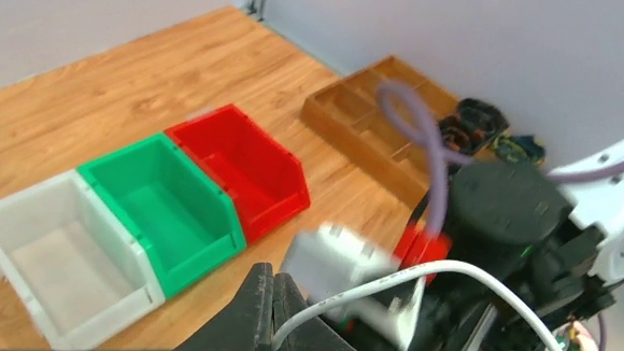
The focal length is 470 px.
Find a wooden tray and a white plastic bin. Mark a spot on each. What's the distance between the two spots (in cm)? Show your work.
Wooden tray: at (385, 160), depth ≈ 71.5 cm
White plastic bin: at (68, 257), depth ≈ 54.5 cm
Difference in the image plane ≈ 43.5 cm
Depth difference = 71.5 − 54.5 = 17.0 cm
Straight-line distance = √(difference in the image plane² + depth difference²) = √(43.5² + 17.0²) = 46.7 cm
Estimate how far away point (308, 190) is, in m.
0.636
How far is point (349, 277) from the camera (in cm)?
20.6
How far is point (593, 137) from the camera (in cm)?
75.8
